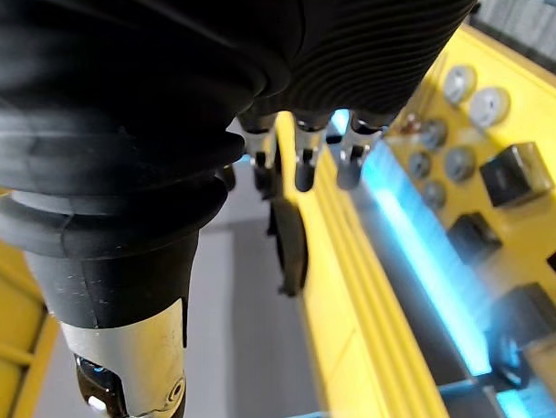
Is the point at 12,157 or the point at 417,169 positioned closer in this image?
the point at 12,157

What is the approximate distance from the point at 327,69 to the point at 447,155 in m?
0.842

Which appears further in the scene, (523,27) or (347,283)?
(523,27)

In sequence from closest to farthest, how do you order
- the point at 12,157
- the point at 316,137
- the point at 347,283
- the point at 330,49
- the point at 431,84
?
the point at 12,157
the point at 330,49
the point at 316,137
the point at 347,283
the point at 431,84

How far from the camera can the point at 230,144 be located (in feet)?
0.205

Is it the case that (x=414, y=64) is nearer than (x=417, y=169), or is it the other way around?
(x=414, y=64)

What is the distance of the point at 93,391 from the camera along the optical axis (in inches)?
2.80

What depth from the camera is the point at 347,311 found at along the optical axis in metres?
0.300

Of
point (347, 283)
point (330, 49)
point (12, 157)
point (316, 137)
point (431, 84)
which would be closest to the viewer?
point (12, 157)

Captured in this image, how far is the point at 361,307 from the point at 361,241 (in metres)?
0.090

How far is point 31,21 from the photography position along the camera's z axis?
33mm

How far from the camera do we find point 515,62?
596mm

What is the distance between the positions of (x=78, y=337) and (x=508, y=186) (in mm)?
737

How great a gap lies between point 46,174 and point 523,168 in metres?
0.738

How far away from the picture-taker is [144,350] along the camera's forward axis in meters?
0.070

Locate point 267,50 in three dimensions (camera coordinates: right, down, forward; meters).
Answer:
(-0.002, -0.030, 0.054)

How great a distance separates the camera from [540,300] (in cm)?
56.8

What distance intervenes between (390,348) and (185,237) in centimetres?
27.4

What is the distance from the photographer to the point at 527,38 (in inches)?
28.77

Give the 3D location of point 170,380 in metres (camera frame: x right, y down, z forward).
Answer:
(-0.032, 0.050, 0.078)

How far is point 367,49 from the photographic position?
0.214 ft

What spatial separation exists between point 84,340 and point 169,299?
0.021 meters

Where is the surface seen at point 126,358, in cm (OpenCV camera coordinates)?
(-3.9, 3.8, 6.8)
